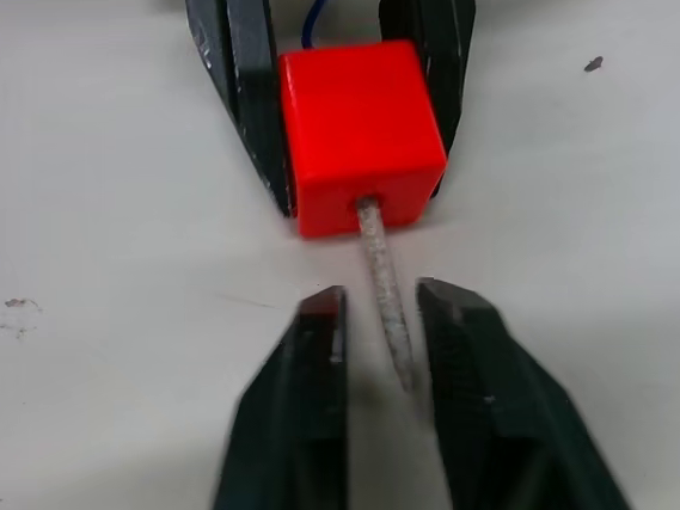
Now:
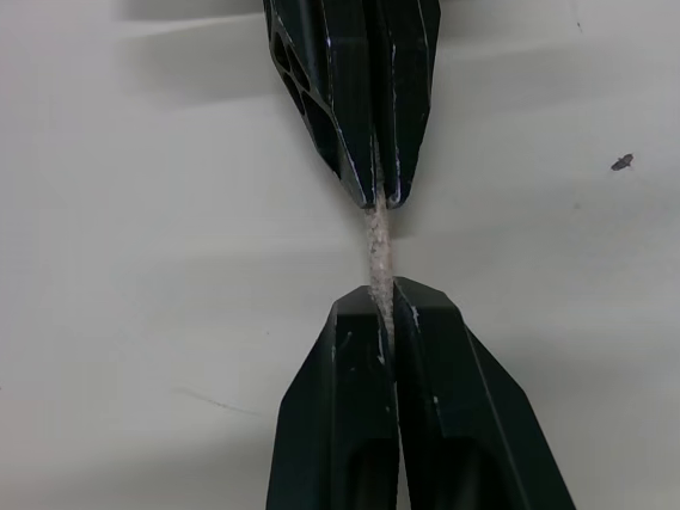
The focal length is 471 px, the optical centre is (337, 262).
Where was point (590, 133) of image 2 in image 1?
[562, 40]
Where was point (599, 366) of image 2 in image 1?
[593, 236]
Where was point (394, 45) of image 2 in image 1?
moved
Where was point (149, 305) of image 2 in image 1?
[175, 221]
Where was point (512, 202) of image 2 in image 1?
[498, 104]
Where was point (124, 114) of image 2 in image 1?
[126, 56]
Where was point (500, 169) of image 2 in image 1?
[484, 76]
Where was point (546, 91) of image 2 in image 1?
[519, 7]
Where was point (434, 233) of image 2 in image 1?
hidden
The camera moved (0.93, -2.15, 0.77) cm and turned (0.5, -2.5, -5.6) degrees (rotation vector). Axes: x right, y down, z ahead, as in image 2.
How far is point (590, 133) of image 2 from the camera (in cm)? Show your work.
Match in image 1: (562, 40)
Lens distortion: small
Without the rotation = (562, 40) rotated by (-0.5, 2.5, 5.6) degrees = (608, 64)
Shift in y = 64 - 133 = -69 px
Pixels from centre = 64 - 262 = -198 px
Depth = (focal length * move down - pixels from centre * move ahead) / shift = (471 * (-2.15) - (-198) * 0.77) / (-69) = (-1012.65 - (-152.46)) / (-69) = -860.19 / (-69) = 12.5 cm
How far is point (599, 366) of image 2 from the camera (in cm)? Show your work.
Match in image 1: (593, 236)
Lens distortion: small
Without the rotation = (593, 236) rotated by (-0.5, 2.5, 5.6) degrees = (621, 266)
Shift in y = 266 - 366 = -100 px
Pixels from centre = 266 - 262 = 4 px
Depth = (focal length * move down - pixels from centre * move ahead) / shift = (471 * (-2.15) - 4 * 0.77) / (-100) = (-1012.65 - 3.08) / (-100) = -1015.73 / (-100) = 10.2 cm
